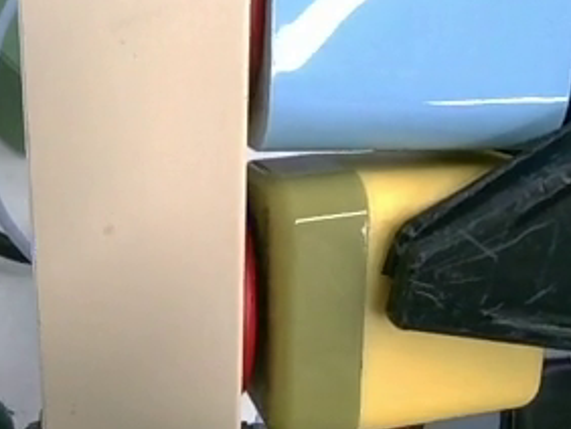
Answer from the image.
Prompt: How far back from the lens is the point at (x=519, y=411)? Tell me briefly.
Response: 33.3 cm, roughly.

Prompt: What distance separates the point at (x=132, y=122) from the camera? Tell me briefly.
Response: Around 9.4 cm.

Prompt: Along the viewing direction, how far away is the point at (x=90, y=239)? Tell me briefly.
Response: The depth is 9.7 cm.

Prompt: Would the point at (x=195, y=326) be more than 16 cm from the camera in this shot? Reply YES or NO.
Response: NO

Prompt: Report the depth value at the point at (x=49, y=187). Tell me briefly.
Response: Roughly 9.4 cm from the viewpoint.

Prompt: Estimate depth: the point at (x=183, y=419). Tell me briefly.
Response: Estimated at 10.6 cm.

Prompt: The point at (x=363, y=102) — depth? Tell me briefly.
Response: Around 10.2 cm.

